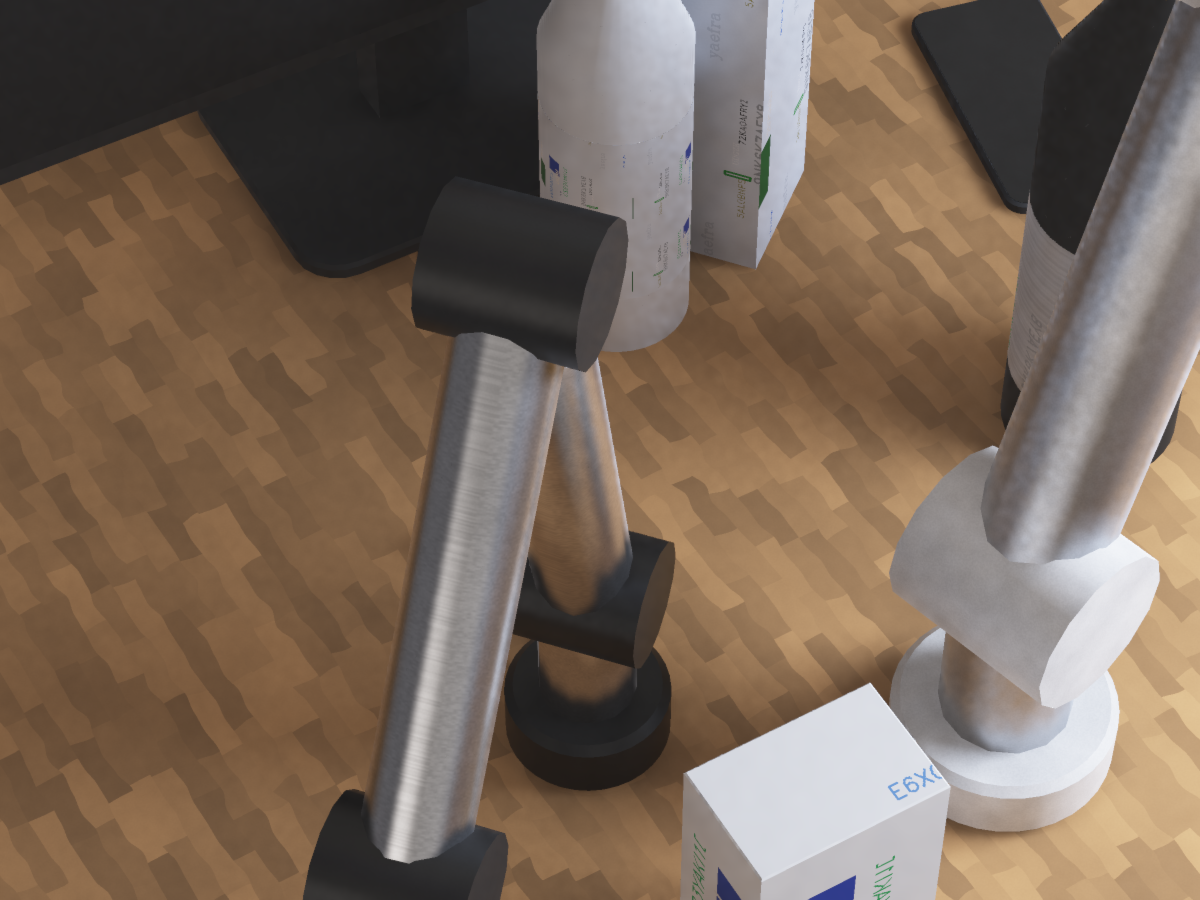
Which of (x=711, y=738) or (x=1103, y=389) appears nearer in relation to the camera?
(x=1103, y=389)

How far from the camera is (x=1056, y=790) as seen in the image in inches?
59.65

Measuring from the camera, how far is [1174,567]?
1.635 metres

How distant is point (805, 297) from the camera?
5.735ft

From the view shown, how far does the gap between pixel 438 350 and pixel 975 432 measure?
0.277m

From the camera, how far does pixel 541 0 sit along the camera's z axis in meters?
1.877

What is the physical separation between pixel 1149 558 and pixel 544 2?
58.8 centimetres

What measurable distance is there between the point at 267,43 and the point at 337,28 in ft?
0.131

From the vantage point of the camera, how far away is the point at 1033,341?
1.620 meters

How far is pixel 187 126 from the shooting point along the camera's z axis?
72.01 inches

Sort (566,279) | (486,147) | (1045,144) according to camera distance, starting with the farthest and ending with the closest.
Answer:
(486,147), (1045,144), (566,279)

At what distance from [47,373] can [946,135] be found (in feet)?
1.637

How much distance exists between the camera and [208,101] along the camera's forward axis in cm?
173.0

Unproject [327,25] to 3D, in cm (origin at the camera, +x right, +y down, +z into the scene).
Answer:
(-14.0, -21.9, 173.4)

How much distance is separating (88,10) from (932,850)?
23.49 inches

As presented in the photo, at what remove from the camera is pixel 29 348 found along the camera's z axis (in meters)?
1.727

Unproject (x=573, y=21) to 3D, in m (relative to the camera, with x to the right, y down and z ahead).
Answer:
(-0.012, -0.200, 1.574)

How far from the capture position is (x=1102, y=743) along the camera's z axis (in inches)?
60.14

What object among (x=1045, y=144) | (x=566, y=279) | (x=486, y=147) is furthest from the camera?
(x=486, y=147)

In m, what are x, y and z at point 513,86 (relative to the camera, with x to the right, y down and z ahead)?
(-0.047, -0.198, 1.834)

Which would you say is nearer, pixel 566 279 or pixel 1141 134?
pixel 566 279

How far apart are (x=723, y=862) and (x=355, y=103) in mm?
605
